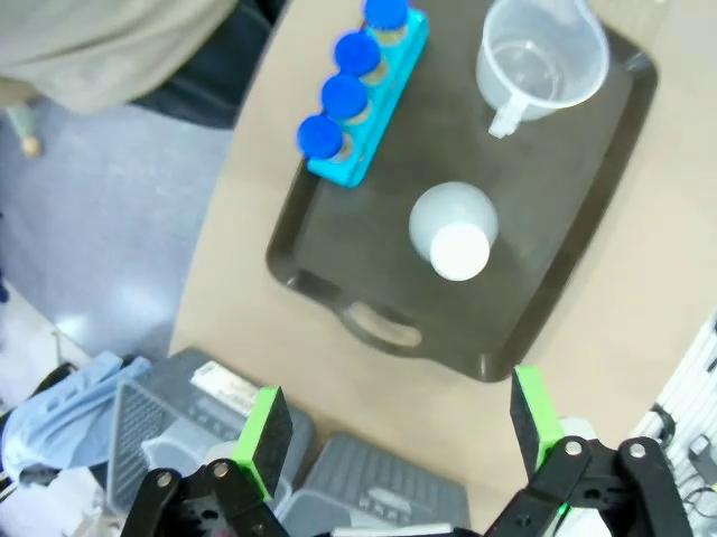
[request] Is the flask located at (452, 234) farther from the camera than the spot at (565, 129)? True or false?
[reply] false
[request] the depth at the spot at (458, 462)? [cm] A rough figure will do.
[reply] The camera is 47 cm from the spot at (458, 462).
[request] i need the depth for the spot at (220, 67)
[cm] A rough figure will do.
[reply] 46 cm or so.
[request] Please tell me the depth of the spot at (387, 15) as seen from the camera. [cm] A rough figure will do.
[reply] Close to 25 cm.
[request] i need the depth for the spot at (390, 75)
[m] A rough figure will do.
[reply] Approximately 0.32 m.
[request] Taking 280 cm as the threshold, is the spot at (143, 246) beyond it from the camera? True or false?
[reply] false
